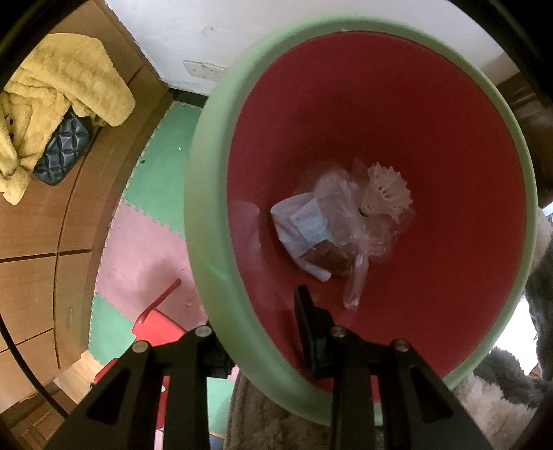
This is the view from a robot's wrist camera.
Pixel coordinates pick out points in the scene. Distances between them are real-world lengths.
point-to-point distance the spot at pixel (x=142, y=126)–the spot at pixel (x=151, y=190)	31 cm
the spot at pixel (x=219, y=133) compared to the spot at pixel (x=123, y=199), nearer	the spot at pixel (x=219, y=133)
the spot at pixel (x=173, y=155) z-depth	85 cm
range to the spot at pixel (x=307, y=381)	7 cm
